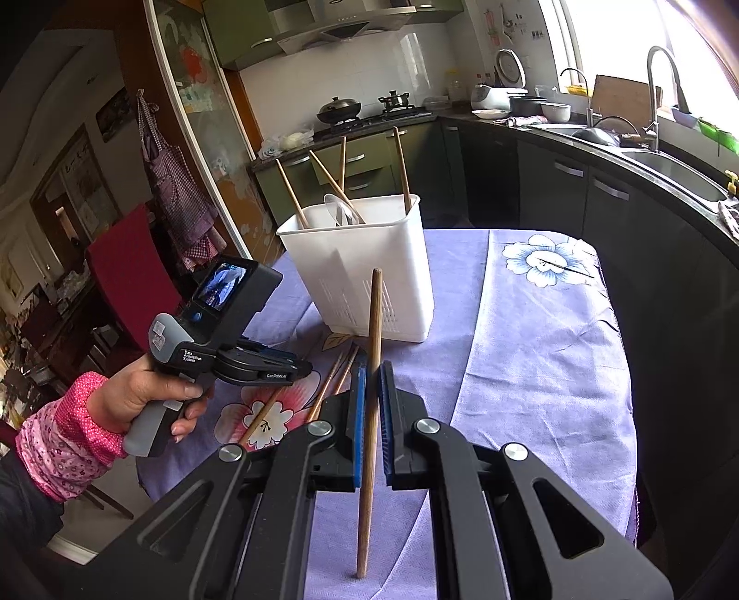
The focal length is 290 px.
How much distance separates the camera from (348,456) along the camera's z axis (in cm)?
7.5

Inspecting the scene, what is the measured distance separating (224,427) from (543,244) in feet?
1.796

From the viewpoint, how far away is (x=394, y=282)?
0.270 metres

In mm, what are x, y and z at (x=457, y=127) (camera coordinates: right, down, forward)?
(508, -1000, 1318)

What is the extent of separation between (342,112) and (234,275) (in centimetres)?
187.7

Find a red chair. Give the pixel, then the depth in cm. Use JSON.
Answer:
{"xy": [128, 277], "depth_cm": 92.2}

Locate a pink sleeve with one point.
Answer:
(69,434)

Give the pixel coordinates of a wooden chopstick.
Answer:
(373,391)

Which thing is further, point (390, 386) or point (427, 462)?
point (390, 386)

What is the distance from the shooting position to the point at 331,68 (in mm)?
1638

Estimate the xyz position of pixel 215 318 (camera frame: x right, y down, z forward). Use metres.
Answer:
(-0.124, 0.011, 0.209)

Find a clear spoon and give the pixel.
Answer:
[339,210]

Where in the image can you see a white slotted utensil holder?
[365,273]

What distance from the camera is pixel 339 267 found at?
28.3 cm

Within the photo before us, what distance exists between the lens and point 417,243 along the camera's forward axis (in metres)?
0.255

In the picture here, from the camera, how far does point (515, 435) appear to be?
0.700ft

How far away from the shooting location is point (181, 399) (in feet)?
0.621

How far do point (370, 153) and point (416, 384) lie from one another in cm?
163.8

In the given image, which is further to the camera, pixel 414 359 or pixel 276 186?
pixel 276 186

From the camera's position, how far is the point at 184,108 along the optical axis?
92.0 centimetres

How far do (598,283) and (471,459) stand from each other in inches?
15.67

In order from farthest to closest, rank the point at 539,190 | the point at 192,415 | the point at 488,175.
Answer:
the point at 488,175 > the point at 539,190 > the point at 192,415

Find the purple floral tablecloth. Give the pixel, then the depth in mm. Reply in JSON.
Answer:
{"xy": [530, 332], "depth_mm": 289}
